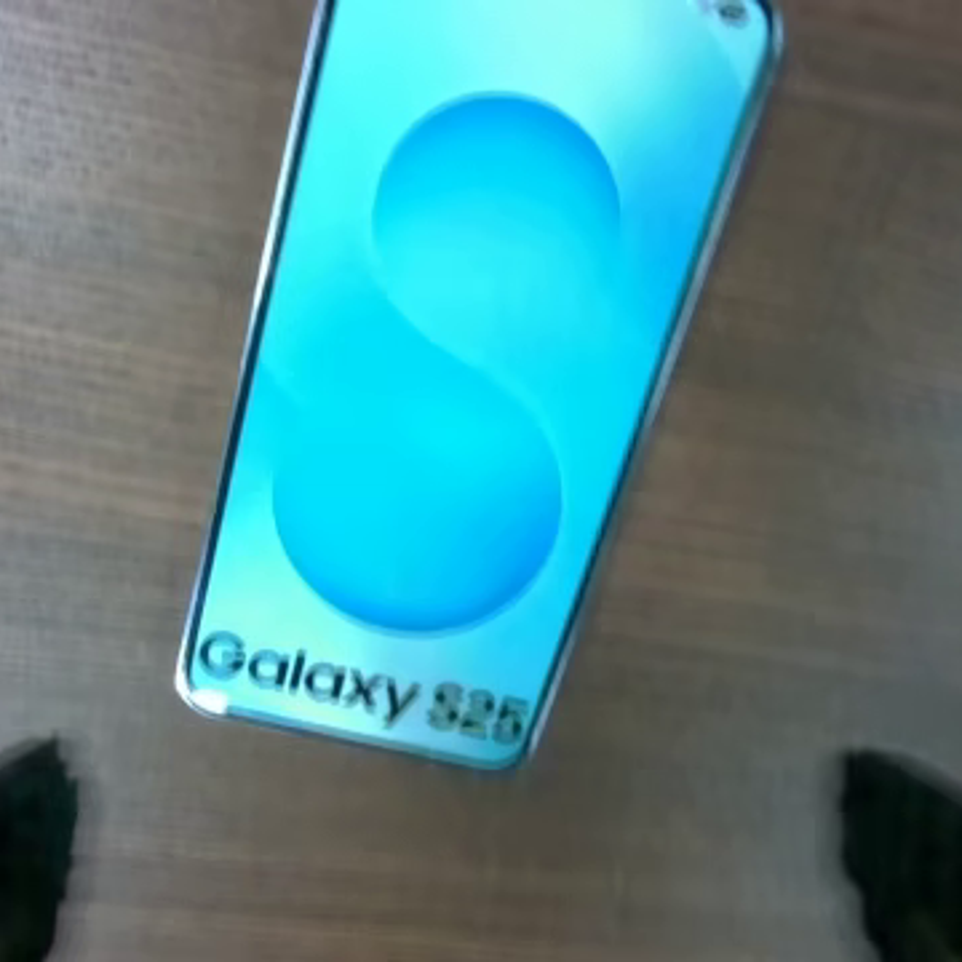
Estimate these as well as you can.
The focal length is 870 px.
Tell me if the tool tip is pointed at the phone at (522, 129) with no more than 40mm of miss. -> no
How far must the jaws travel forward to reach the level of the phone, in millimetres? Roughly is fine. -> 83mm.
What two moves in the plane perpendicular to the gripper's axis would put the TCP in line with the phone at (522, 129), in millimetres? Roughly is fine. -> Right 8mm / up 62mm.
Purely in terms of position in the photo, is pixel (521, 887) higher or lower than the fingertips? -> Lower.
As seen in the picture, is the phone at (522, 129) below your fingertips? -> No.
